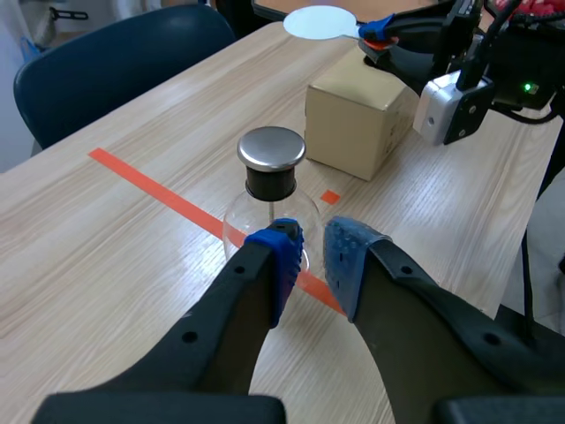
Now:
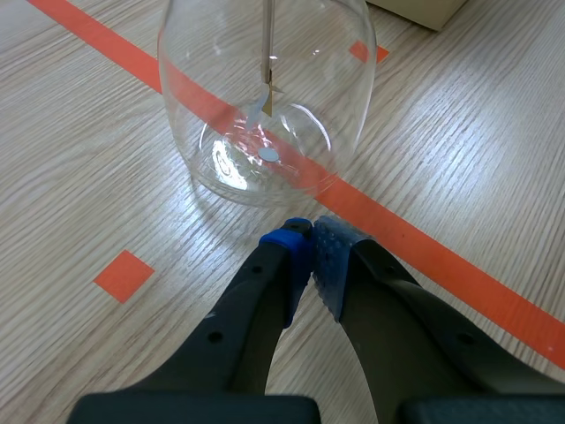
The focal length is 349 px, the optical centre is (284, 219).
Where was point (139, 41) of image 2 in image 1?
[196, 202]
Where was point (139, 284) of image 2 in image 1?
hidden
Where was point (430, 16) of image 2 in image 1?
[362, 173]
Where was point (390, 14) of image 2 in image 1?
[341, 171]
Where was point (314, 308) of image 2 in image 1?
[305, 348]
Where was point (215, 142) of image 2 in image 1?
hidden
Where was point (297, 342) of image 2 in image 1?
[298, 365]
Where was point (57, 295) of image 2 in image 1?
hidden
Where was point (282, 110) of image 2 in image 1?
hidden
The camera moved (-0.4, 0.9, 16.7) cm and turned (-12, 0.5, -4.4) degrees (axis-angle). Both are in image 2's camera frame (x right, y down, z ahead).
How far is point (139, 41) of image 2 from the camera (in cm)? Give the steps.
Match in image 1: (196, 202)
Lens distortion: small
Corrected for the turn = (196, 202) rotated by (12, -0.5, 4.4) degrees = (194, 120)
Shift in y = 120 - 41 = 79 px
Pixels from centre = 120 - 219 = -99 px
Depth = (focal length * move down - pixels from centre * move ahead) / shift = (349 * 0.9 - (-99) * 16.7) / 79 = (314.1 - (-1653.3)) / 79 = 1967.4 / 79 = 24.9 cm
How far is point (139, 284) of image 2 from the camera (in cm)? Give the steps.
Match in image 1: hidden, so can't triangulate
Depth ~ 16.0 cm
